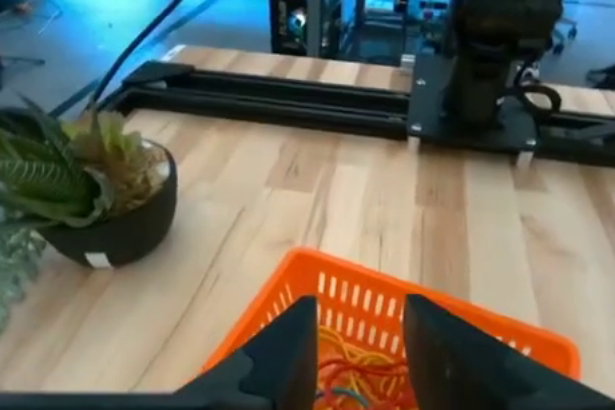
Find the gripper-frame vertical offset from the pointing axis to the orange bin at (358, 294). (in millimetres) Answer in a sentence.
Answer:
The up/down move of the end effector in its own frame that lines it up with the orange bin at (358, 294) is 58 mm down.
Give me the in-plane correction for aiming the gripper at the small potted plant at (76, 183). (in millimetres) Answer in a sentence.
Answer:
To aim the arm at the small potted plant, jog it 152 mm left and 2 mm up.
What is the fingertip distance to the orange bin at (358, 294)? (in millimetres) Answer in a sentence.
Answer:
The Euclidean distance from the gripper fingertips to the orange bin is 137 mm.
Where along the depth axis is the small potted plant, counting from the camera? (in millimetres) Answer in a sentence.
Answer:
Seen from the camera, the small potted plant lies at a depth of 244 mm.
